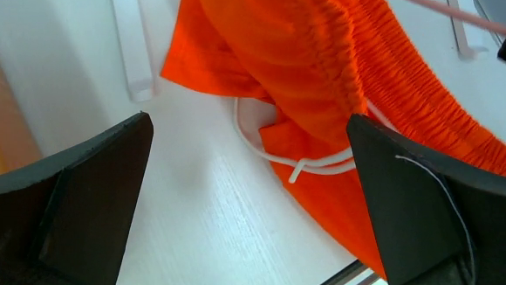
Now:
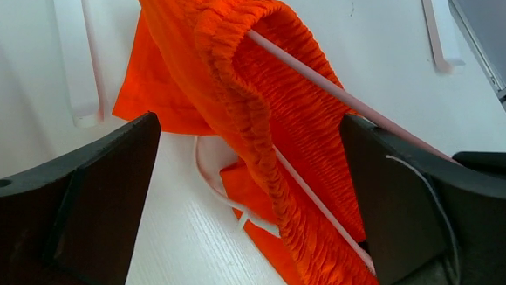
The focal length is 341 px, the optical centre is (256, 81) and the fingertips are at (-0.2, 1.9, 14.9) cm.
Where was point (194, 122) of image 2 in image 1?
[234, 85]
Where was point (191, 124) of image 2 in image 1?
[232, 87]
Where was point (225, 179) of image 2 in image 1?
[264, 136]
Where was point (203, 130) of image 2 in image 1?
[243, 92]
